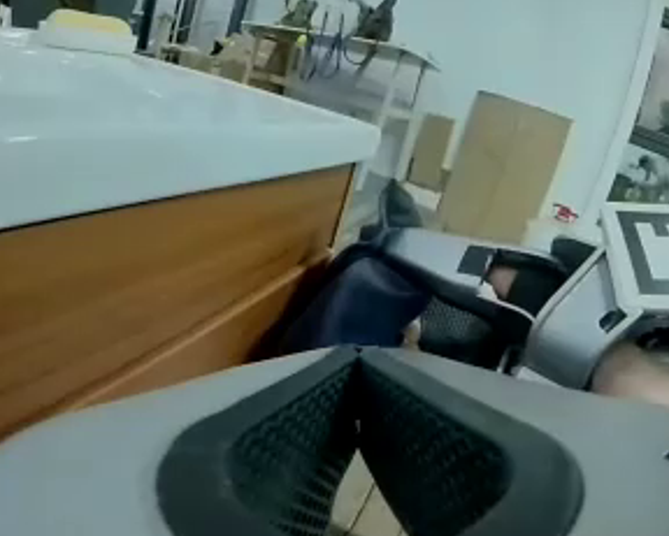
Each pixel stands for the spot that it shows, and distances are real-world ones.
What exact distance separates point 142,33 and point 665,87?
16.855 feet

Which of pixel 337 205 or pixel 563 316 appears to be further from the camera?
pixel 337 205

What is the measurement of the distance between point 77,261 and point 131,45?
13.91 inches

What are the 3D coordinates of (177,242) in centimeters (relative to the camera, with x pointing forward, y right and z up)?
(13.6, -6.3, 0.8)

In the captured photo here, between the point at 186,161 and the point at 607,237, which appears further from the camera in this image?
the point at 607,237

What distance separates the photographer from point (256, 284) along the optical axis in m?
0.211

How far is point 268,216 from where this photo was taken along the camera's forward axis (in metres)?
0.185

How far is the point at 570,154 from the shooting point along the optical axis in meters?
1.794

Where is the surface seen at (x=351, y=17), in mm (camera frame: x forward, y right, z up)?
(1472, 78, 1262)

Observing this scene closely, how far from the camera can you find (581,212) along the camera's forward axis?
74.13 inches

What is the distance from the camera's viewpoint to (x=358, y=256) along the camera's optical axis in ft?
0.754

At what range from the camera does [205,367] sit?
19.6 centimetres

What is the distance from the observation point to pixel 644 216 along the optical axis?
0.139 meters

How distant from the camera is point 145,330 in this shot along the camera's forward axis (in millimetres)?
142

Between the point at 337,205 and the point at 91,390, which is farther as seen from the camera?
the point at 337,205

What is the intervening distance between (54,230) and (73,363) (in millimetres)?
55

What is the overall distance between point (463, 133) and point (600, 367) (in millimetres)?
2204

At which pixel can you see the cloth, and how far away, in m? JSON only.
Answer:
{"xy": [349, 298], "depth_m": 0.224}
